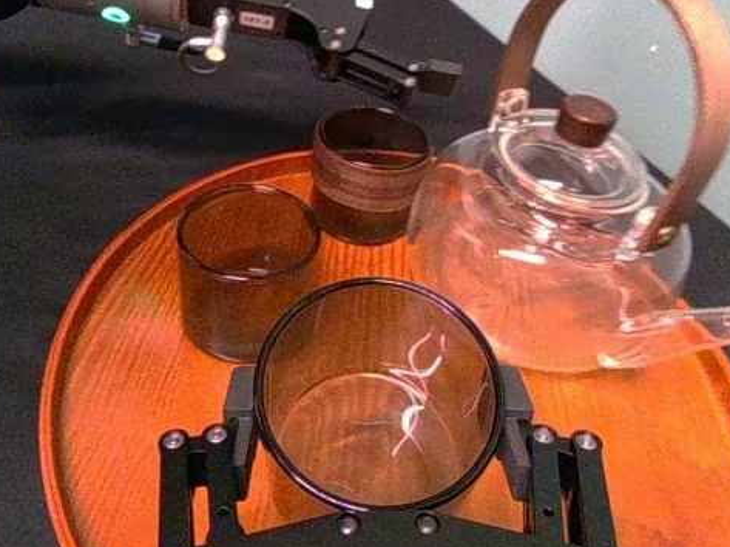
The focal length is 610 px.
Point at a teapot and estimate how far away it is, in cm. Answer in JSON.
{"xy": [540, 218], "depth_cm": 28.2}
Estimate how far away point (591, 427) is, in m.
0.288
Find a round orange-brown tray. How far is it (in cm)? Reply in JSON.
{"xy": [687, 461], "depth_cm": 27.8}
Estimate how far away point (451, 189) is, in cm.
31.5
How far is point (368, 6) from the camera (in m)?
0.329
